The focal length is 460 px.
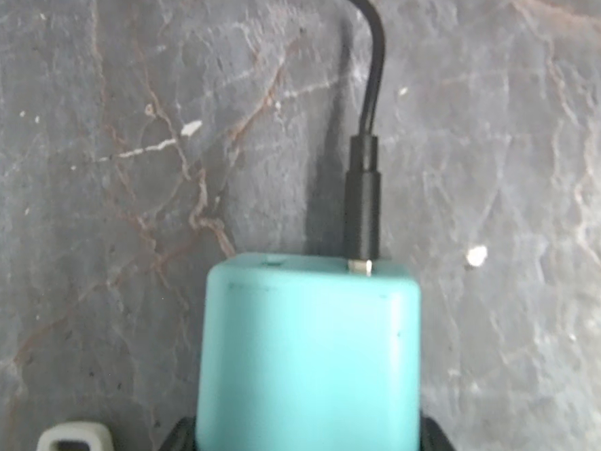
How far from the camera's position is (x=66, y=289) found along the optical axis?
127 millimetres

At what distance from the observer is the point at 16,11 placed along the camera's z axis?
132 millimetres

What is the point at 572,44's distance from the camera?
3.92 inches

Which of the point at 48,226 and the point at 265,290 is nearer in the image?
the point at 265,290

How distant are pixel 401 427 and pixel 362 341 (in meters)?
0.015

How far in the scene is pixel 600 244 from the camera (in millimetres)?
99

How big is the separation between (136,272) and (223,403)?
5.1 centimetres

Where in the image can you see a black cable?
(363, 187)

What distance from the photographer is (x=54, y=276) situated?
0.421 ft

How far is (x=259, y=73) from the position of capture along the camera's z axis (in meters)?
0.116

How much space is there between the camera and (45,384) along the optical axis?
0.422 feet

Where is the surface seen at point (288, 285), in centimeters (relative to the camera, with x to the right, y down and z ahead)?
(-0.2, 1.0, 8.4)

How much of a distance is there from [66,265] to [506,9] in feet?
0.424

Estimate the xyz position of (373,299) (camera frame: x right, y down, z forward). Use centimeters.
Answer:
(1.3, 1.2, 8.2)

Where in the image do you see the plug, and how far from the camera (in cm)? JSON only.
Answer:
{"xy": [307, 371], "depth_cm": 8.3}

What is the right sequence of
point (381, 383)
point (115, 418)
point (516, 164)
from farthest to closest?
point (115, 418) > point (516, 164) > point (381, 383)

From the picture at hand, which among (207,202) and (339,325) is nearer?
(339,325)

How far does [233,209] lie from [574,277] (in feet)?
0.265

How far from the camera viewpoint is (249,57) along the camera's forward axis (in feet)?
0.382
